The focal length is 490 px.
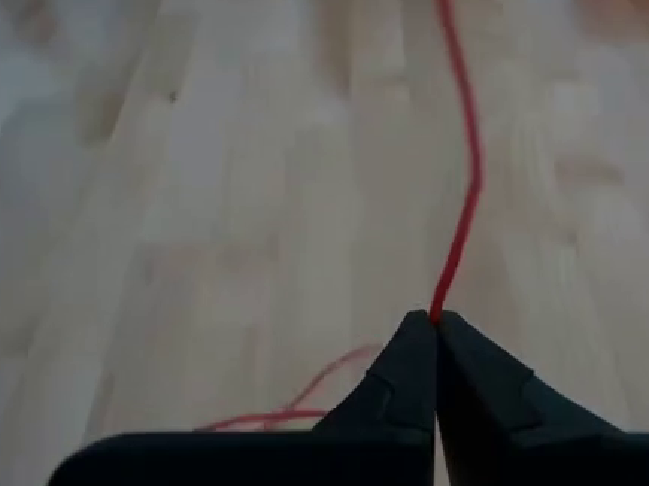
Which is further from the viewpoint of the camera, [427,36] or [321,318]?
[427,36]

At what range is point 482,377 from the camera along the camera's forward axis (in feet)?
0.222

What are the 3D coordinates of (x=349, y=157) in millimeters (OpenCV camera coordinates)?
(17, -56, 317)

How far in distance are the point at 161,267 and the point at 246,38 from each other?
21.8cm

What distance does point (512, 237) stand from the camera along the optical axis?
0.264 m

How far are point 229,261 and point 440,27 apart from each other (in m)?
0.257

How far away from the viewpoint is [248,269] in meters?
0.279

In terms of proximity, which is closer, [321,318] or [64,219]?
[321,318]

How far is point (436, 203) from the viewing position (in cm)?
28.5

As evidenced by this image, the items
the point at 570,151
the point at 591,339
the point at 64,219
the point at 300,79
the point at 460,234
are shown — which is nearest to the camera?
the point at 591,339

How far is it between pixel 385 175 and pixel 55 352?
0.206m

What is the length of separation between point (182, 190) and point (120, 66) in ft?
0.505

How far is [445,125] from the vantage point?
0.321 m

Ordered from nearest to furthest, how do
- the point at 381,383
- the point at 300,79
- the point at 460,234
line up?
the point at 381,383 → the point at 460,234 → the point at 300,79

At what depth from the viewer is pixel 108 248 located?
0.993ft

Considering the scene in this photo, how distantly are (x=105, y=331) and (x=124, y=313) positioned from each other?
0.013 m

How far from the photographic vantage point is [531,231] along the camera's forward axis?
264 mm

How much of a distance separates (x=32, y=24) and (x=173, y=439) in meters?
0.527

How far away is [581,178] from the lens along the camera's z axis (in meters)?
0.280

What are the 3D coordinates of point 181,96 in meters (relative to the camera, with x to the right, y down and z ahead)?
(-0.104, -0.109, 0.375)

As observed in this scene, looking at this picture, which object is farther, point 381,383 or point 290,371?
point 290,371

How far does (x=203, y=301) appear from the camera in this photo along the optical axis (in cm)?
27.2

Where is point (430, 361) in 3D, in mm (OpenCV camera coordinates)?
(17, 19, 74)
